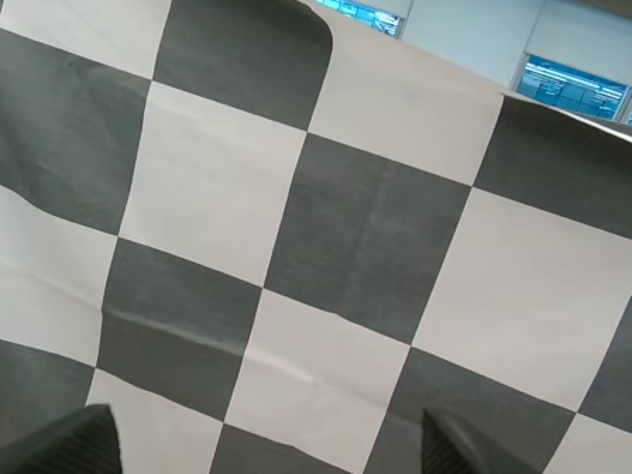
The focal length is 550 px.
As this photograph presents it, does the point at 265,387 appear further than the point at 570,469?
Yes

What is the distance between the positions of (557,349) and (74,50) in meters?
0.52

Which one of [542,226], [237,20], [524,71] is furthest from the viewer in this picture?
[524,71]

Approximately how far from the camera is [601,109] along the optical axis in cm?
398.1

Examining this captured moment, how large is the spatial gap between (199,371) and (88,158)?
24.1cm

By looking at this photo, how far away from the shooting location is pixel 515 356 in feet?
1.56

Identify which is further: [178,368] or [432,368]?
[178,368]

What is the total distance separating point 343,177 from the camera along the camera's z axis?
1.638 feet

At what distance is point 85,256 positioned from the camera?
56.5 centimetres

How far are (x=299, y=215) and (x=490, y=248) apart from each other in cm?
17.4

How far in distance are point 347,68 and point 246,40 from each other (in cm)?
9.5

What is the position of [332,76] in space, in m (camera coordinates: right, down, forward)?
(0.014, -0.139, 0.490)

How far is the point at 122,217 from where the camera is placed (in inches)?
21.76

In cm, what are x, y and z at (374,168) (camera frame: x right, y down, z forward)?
(5.2, -6.0, 49.2)

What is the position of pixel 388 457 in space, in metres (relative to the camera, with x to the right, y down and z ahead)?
(0.073, 0.222, 0.533)

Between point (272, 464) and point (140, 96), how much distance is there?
395 mm

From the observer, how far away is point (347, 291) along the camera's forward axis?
51.6 centimetres

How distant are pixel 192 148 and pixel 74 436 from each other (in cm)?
45.5

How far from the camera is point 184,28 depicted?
0.51 m

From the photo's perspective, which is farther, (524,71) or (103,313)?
(524,71)

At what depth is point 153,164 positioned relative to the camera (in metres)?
0.54

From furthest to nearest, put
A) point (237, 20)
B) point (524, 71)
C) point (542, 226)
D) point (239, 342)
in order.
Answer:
point (524, 71) → point (239, 342) → point (237, 20) → point (542, 226)

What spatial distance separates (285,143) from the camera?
507mm
